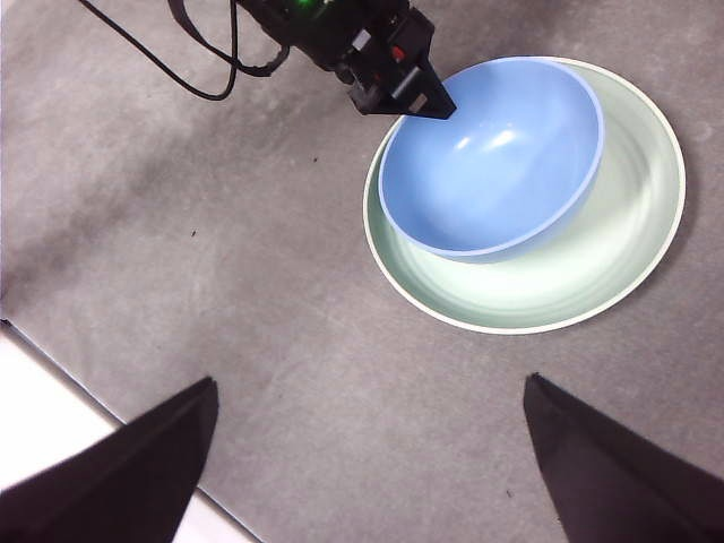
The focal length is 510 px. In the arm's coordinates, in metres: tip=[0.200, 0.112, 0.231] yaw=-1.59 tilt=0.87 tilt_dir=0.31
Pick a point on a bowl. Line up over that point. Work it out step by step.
Bowl: pixel (492, 158)
Spot straight below the gripper: (496, 464)
Error right in the image ≈ 0.019 m
Error up in the image ≈ 0.201 m
Image right, in the arm's axes = (cos(yaw), sin(yaw)) = (cos(-1.59), sin(-1.59)) = (-0.019, -1.000)
Image up, in the arm's axes = (-sin(yaw), cos(yaw)) = (1.000, -0.019)
Move = error right × image right + error up × image up = 0.019 × (-0.019, -1.000) + 0.201 × (1.000, -0.019) = (0.201, -0.023) m
Goal = tip + move = (0.200, 0.112) + (0.201, -0.023) = (0.401, 0.089) m
Distance to move = √(0.201² + (-0.023)²) = 0.202 m
Lined up to begin with (within 0.02 m)? 0.202 ≥ 0.02, so no
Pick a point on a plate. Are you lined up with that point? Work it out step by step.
Plate: pixel (634, 226)
Spot straight below the gripper: (496, 464)
Error right in the image ≈ 0.097 m
Error up in the image ≈ 0.135 m
Image right, in the arm's axes = (cos(yaw), sin(yaw)) = (cos(-1.59), sin(-1.59)) = (-0.019, -1.000)
Image up, in the arm's axes = (-sin(yaw), cos(yaw)) = (1.000, -0.019)
Move = error right × image right + error up × image up = 0.097 × (-0.019, -1.000) + 0.135 × (1.000, -0.019) = (0.133, -0.100) m
Goal = tip + move = (0.200, 0.112) + (0.133, -0.100) = (0.333, 0.012) m
Distance to move = √(0.133² + (-0.100)²) = 0.166 m
Lined up (within 0.02 m)? 0.166 ≥ 0.02, so no
